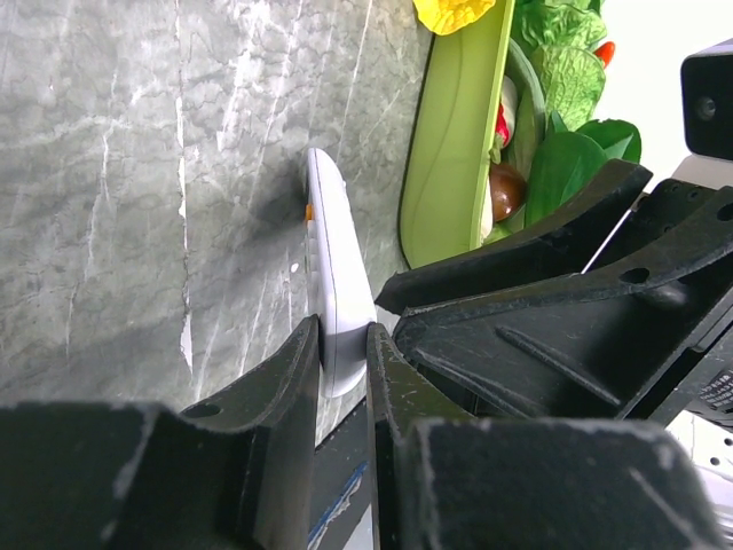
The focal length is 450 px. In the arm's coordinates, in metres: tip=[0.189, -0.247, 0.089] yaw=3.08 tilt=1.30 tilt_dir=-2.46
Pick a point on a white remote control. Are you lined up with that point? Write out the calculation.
White remote control: pixel (339, 292)
Spot straight below the gripper: (167, 309)
Error right in the picture ≈ -0.008 m (measured parallel to the ground, though from here the point appears right of the landing spot)
Error up in the picture ≈ 0.015 m
Picture right, in the arm's axes = (cos(yaw), sin(yaw)) = (cos(3.08), sin(3.08)) = (-0.998, 0.062)
Picture up, in the arm's axes = (-sin(yaw), cos(yaw)) = (-0.062, -0.998)
Move = error right × picture right + error up × picture up = -0.008 × (-0.998, 0.062) + 0.015 × (-0.062, -0.998) = (0.007, -0.015) m
Target = tip + move = (0.189, -0.247) + (0.007, -0.015) = (0.196, -0.262) m
Distance to move = √(0.007² + (-0.015)²) = 0.017 m
Lined up (within 0.02 m)? 0.017 < 0.02, so yes
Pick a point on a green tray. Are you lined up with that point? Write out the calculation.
Green tray: pixel (443, 191)
Spot straight below the gripper: (167, 309)
Error right in the picture ≈ 0.263 m
Error up in the picture ≈ 0.051 m
Picture right, in the arm's axes = (cos(yaw), sin(yaw)) = (cos(3.08), sin(3.08)) = (-0.998, 0.062)
Picture up, in the arm's axes = (-sin(yaw), cos(yaw)) = (-0.062, -0.998)
Move = error right × picture right + error up × picture up = 0.263 × (-0.998, 0.062) + 0.051 × (-0.062, -0.998) = (-0.266, -0.035) m
Target = tip + move = (0.189, -0.247) + (-0.266, -0.035) = (-0.077, -0.282) m
Distance to move = √((-0.266)² + (-0.035)²) = 0.268 m
Lined up (within 0.02 m)? 0.268 ≥ 0.02, so no
